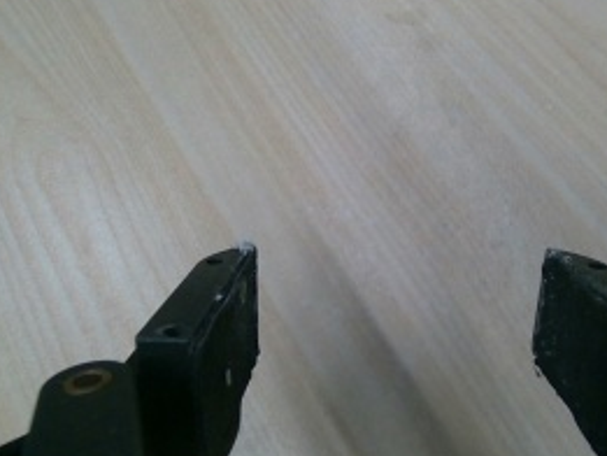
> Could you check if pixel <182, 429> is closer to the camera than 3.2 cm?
no
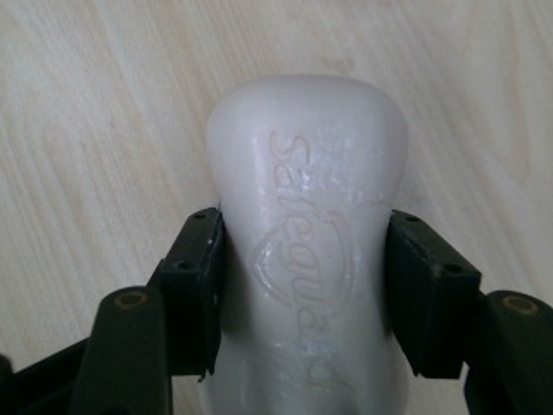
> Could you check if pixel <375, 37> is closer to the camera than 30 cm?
yes
